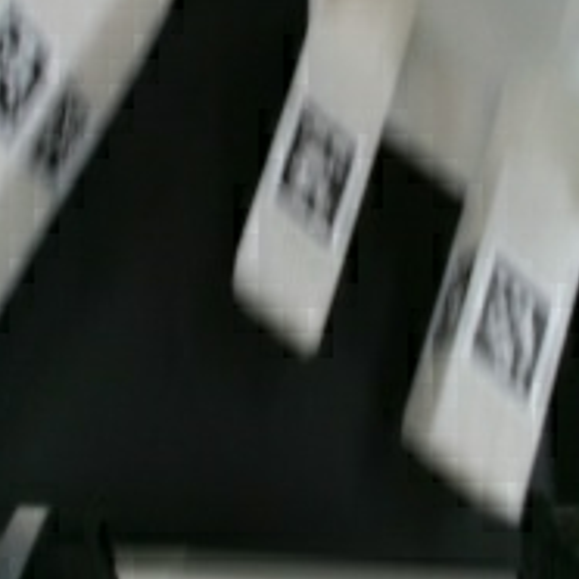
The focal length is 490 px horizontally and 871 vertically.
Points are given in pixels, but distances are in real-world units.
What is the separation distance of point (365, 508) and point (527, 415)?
0.187 ft

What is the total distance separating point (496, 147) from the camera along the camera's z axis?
6.64 inches

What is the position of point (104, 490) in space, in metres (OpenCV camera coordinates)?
(-0.067, 0.041, 0.178)

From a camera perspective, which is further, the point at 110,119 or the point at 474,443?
the point at 110,119

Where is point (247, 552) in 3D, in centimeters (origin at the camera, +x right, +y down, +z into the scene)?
(-1.5, 5.3, 17.6)

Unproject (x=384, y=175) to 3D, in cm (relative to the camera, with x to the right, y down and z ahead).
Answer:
(3.7, -2.5, 18.9)

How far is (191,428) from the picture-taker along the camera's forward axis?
0.180 meters

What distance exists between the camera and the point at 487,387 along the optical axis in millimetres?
150

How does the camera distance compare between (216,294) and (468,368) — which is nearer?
(468,368)

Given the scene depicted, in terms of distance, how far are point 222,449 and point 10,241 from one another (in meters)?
0.085

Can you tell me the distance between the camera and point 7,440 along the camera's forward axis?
0.180 metres

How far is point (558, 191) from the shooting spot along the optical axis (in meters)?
0.157

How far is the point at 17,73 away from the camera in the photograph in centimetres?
16.1

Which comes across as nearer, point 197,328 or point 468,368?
point 468,368

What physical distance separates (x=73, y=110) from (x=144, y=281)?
42 millimetres

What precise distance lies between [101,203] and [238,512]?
0.276ft

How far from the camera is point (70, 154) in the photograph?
0.589 ft

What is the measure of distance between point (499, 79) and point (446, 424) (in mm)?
73

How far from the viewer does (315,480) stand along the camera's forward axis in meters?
0.178

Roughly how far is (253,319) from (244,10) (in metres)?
0.071

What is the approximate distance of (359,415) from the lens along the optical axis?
0.180 m
